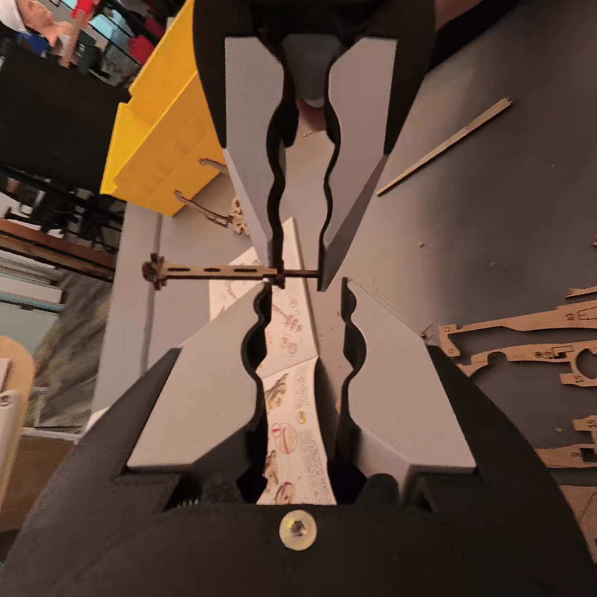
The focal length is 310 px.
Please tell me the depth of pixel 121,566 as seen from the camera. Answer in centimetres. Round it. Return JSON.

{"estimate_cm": 5}

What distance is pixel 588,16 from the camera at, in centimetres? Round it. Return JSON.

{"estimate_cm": 20}

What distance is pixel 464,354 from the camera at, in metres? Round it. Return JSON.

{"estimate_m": 0.19}

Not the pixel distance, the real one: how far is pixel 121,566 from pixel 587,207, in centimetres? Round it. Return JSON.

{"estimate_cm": 24}

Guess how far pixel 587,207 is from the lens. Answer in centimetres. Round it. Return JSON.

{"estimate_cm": 17}

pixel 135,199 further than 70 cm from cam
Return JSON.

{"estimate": false}

